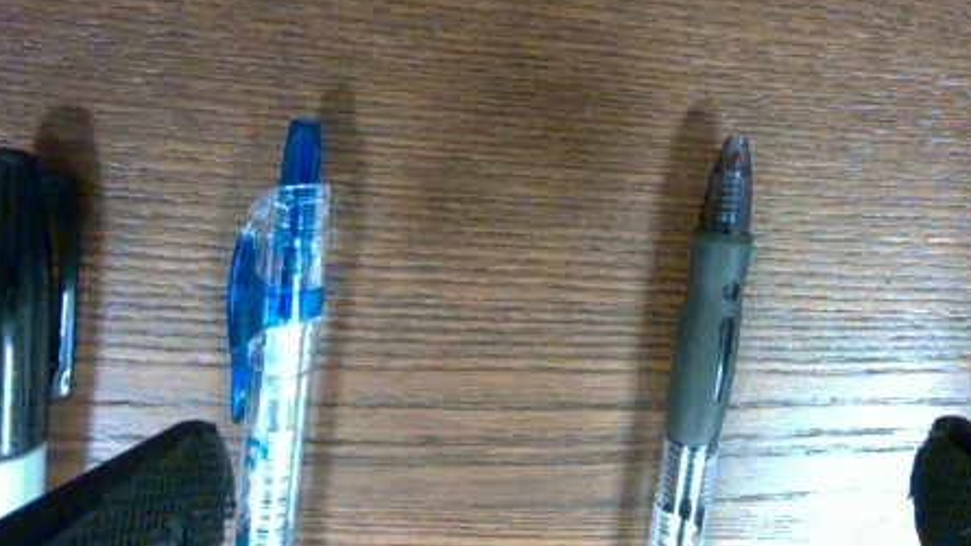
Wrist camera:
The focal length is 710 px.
(1) If the grey pen located at [721, 250] were shoved sideways into the blue pen located at [280, 252], which side of the grey pen located at [721, 250] would take the hit, right or left, as the camera sees it?
Solution: Left.
(2) Suppose this photo were printed on window glass so it reads correctly from indoors. Seen from outdoors, is the grey pen located at [721, 250] to the left or right of the blue pen located at [280, 252]?
Solution: Left.
